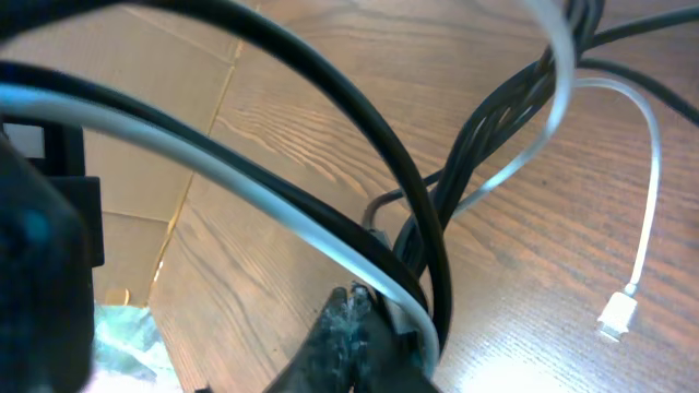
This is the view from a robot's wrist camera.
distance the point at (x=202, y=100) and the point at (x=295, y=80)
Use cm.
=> Just about 28.5cm.
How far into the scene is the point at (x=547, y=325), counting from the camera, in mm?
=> About 259mm from the camera.
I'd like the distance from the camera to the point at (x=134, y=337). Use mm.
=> 845mm, roughly.
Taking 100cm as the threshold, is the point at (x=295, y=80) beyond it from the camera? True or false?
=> false
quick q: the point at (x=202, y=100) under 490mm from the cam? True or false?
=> false
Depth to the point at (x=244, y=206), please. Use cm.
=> It's 60.4cm away.
